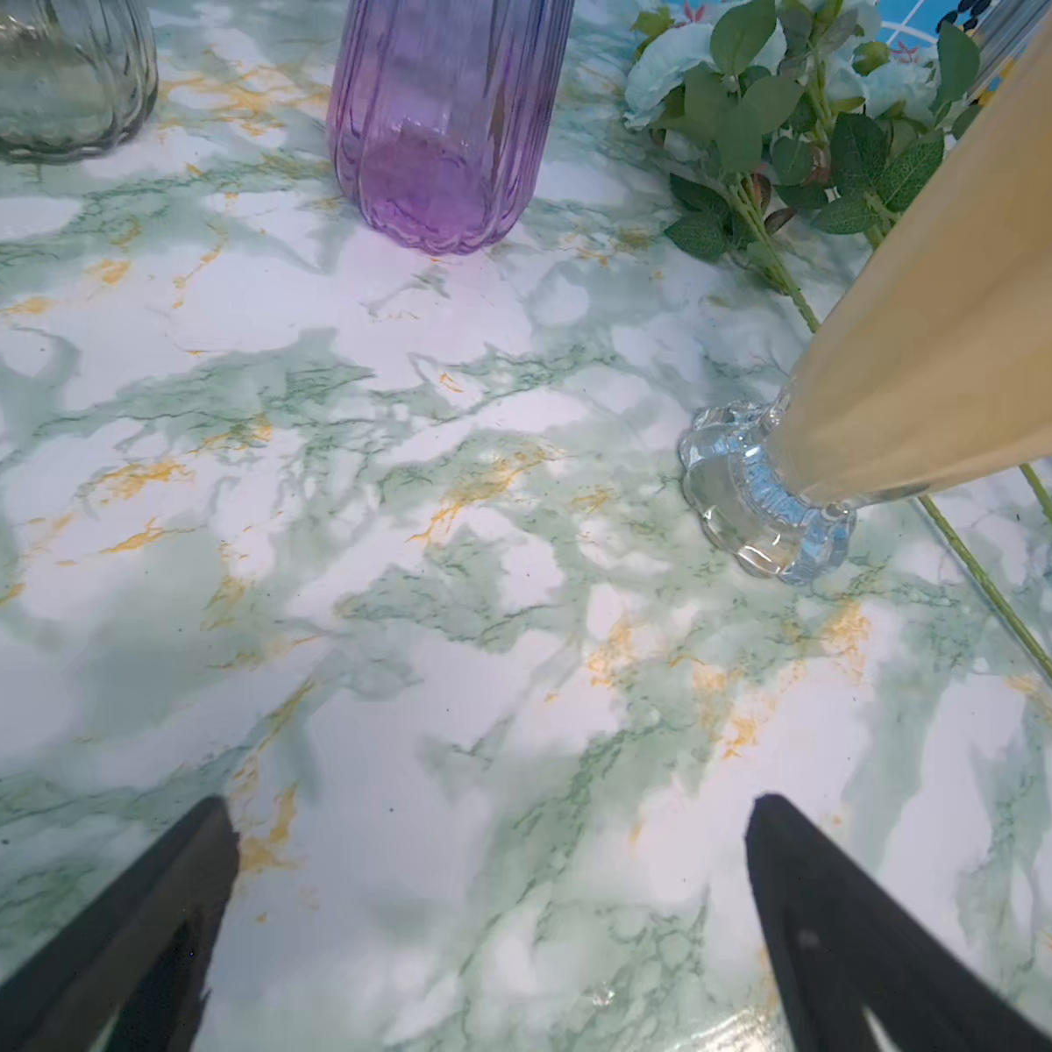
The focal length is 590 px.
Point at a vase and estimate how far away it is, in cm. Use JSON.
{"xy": [444, 89], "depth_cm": 25.2}
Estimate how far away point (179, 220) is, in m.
0.267
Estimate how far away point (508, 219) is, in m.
0.301
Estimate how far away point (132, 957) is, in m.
0.075
